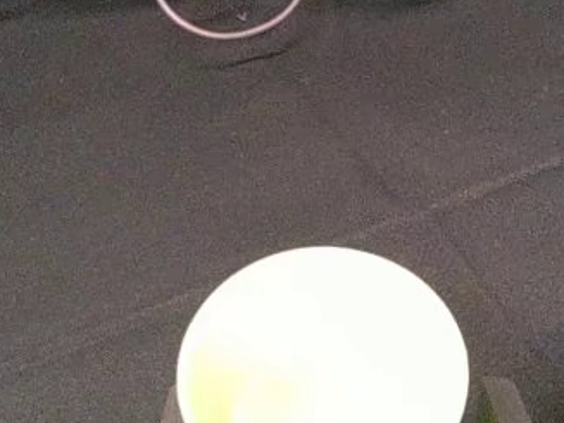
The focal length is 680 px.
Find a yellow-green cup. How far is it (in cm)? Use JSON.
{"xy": [323, 361], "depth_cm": 17.4}
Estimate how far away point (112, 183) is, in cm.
31.2
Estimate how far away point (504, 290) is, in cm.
25.9
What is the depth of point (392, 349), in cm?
17.0
